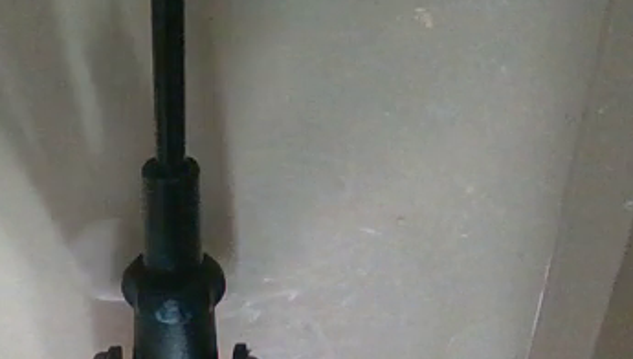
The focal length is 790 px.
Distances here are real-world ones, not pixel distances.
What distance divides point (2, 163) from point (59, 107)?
0.051ft

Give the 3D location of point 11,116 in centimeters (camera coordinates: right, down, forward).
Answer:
(-5.2, -1.1, 13.2)

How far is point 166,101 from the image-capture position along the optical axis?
4.44 inches

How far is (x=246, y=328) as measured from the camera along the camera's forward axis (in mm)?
162

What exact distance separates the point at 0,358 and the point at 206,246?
0.052 m

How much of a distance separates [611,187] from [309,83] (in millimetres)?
60

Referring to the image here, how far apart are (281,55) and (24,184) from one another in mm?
51

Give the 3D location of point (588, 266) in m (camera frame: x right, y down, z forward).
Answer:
(0.052, 0.017, 0.163)

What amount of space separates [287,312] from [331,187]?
0.098 feet

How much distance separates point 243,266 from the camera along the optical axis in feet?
0.506

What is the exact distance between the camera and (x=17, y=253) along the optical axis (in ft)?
0.478

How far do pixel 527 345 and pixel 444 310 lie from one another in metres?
0.021

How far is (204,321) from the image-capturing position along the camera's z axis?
0.408 ft

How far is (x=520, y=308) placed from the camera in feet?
0.552

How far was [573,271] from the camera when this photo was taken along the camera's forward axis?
0.537 ft

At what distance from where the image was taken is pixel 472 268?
16.2 centimetres

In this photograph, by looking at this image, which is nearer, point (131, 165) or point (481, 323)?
point (131, 165)

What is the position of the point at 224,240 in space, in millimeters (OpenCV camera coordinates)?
(-18, 12, 151)

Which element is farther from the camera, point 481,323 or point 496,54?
point 481,323

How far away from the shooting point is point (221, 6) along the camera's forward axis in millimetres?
129
